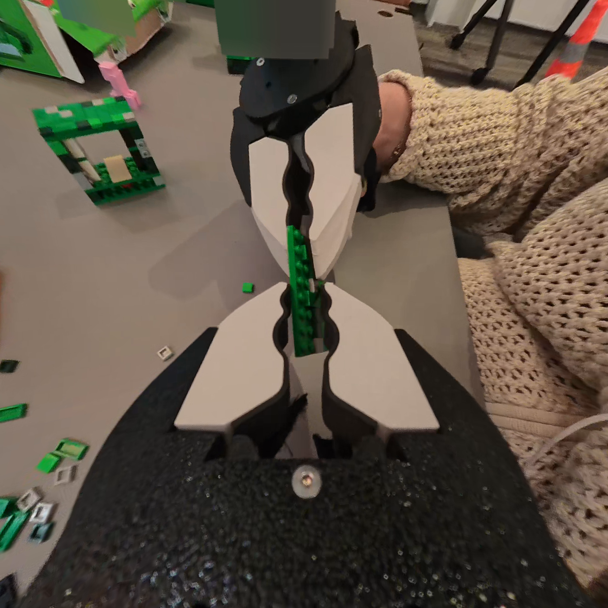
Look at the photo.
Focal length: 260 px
> Is the camera more than 0.13 meters away from the cream knit sweater at pixel 509,230?
A. No B. Yes
B. Yes
> Which of the long green lego plate at pixel 303,296 and the table at pixel 115,279 is at the greater distance from the camera?
A. the table B. the long green lego plate
A. the table
> how far the table at pixel 115,279 from the long green lego plate at pixel 303,296
A. 0.175 meters B. 0.256 meters
A. 0.175 meters
